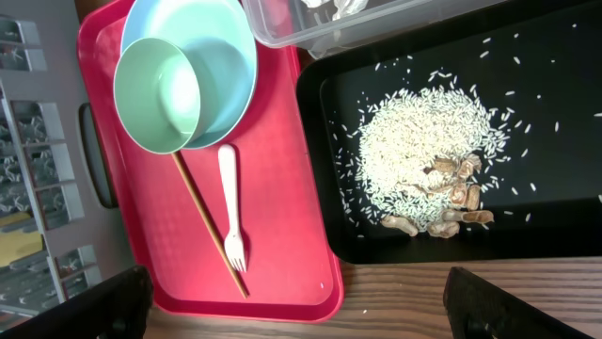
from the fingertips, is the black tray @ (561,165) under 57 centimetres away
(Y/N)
Y

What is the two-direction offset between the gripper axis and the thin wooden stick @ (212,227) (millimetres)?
110 left; 155 down

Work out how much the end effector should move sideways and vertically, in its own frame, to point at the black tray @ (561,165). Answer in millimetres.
208 right; 26 down

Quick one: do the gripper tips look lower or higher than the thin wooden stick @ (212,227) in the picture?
lower

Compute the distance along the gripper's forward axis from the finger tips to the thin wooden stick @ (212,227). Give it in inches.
9.6

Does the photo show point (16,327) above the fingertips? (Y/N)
N

